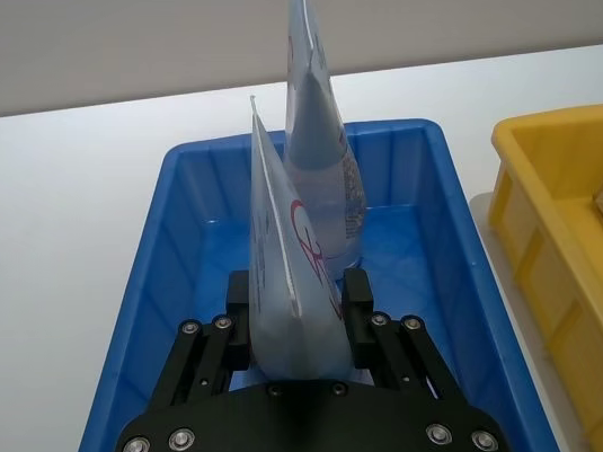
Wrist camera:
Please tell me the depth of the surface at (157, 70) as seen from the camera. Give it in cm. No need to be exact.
43 centimetres
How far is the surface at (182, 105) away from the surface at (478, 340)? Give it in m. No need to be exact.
0.35 metres
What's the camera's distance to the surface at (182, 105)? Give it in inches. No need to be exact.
18 inches
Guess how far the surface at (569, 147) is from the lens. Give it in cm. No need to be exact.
30 centimetres
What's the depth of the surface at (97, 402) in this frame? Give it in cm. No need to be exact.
19 centimetres
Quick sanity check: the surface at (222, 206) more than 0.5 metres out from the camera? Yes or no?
No
